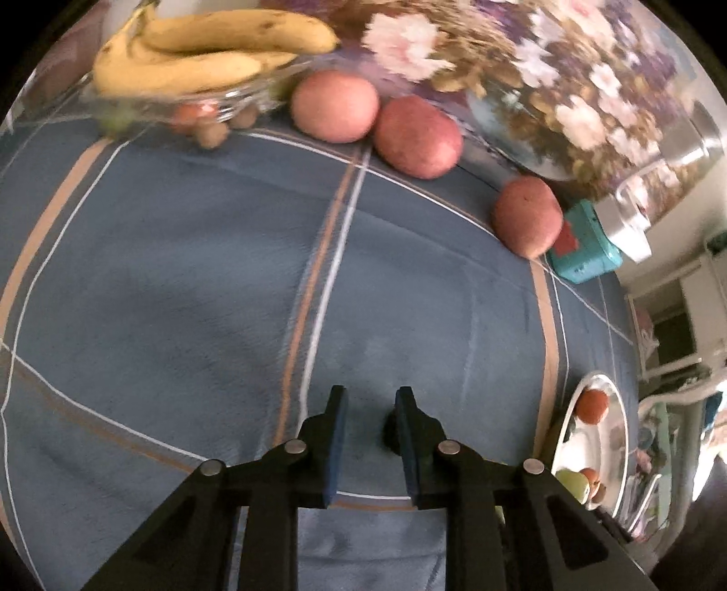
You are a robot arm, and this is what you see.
Q: Between pixel (413, 485) and pixel (145, 200), what's closest to the camera?
A: Pixel (413, 485) is closest.
Q: Measure the straight-line distance from pixel (316, 398) to pixel (594, 387).
A: ~277 mm
Q: farther from camera: pixel (360, 231) or pixel (311, 403)?
A: I think pixel (360, 231).
Q: What's the range from the camera to pixel (316, 398)?
A: Depth: 134 mm.
Q: Estimate depth: pixel (594, 387).
A: The depth is 215 mm.
Q: What's the length of the vector from pixel (360, 231) to pixel (145, 200)?
A: Roughly 147 mm in a straight line.
Q: i need the depth for pixel (240, 95)
A: Depth: 114 mm.
